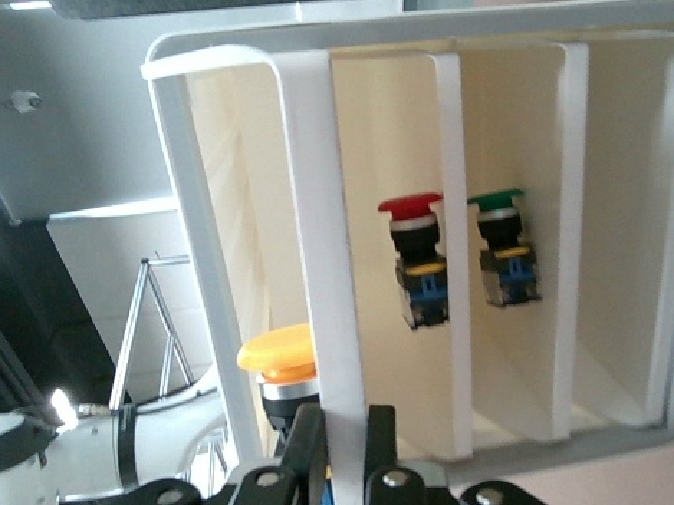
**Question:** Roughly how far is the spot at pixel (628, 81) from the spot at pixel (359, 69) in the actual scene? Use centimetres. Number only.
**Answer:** 15.3

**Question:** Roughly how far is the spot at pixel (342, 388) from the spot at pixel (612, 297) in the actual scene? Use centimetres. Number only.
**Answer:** 28.7

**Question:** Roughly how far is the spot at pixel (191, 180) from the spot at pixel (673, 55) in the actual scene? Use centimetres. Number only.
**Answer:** 26.0

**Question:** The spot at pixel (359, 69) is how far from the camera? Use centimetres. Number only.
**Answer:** 30.8

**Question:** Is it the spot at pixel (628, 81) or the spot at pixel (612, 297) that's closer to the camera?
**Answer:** spot at pixel (628, 81)

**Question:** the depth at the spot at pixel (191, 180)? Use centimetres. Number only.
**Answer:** 26.8

